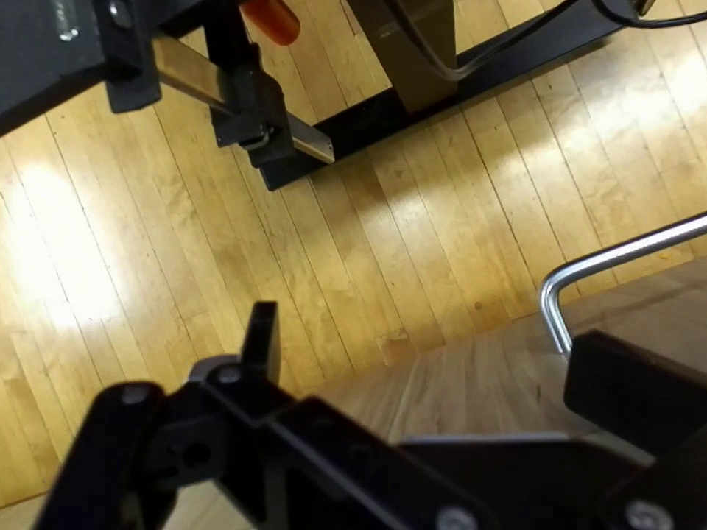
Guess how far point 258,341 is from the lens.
5.1 inches
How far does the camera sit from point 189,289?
40.9 inches
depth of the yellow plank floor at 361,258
38.0 inches
